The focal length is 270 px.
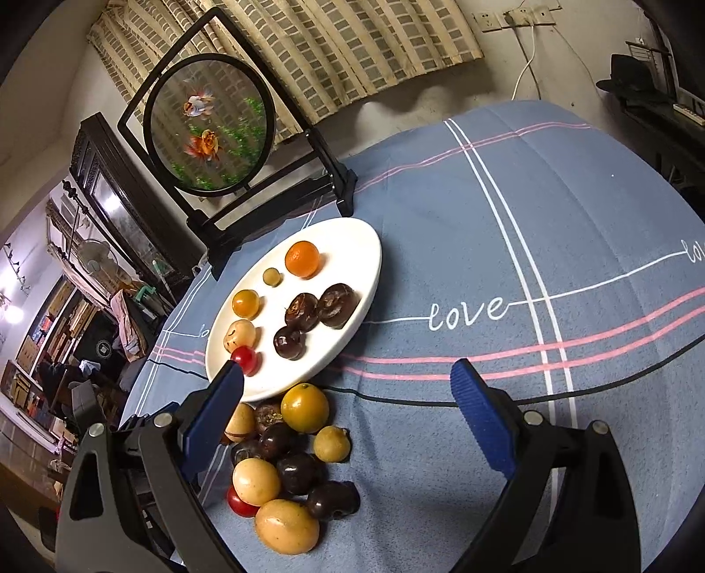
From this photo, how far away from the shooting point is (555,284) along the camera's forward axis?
15.8cm

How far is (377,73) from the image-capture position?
705 mm

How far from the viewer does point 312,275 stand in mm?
344

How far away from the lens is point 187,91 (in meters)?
0.330

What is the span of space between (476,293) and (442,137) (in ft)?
1.141

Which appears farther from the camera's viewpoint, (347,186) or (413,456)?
(347,186)

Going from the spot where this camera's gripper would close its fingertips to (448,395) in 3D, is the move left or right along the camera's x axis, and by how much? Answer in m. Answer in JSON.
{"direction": "right", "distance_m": 0.065}

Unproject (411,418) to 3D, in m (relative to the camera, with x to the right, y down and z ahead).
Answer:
(0.043, 0.090, 0.167)

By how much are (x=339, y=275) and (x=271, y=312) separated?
0.344ft

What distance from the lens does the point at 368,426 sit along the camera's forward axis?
0.179 meters

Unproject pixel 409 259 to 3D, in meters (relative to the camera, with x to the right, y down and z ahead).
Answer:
(0.061, -0.029, 0.272)

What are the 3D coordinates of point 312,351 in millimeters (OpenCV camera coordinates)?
(-35, 60, 252)

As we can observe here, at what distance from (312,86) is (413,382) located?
956 mm

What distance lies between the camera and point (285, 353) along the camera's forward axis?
24.9cm

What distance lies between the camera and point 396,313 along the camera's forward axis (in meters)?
0.237

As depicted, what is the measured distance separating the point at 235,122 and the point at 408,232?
0.366m

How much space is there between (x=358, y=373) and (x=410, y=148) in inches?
16.43

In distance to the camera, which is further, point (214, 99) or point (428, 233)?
point (214, 99)

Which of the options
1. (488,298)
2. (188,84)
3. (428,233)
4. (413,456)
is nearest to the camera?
(413,456)

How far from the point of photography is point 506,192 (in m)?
0.245

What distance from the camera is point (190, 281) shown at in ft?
4.958

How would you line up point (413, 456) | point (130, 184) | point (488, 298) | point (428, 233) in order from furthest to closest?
1. point (130, 184)
2. point (428, 233)
3. point (488, 298)
4. point (413, 456)

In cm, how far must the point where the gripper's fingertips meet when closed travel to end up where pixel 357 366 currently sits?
9.7

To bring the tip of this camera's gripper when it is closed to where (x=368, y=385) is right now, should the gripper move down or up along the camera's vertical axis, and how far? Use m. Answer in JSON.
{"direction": "down", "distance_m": 0.041}

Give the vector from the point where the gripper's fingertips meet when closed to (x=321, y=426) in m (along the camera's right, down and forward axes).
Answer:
(-0.022, 0.069, 0.058)

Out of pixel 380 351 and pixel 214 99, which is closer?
pixel 380 351

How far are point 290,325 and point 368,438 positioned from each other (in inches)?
5.53
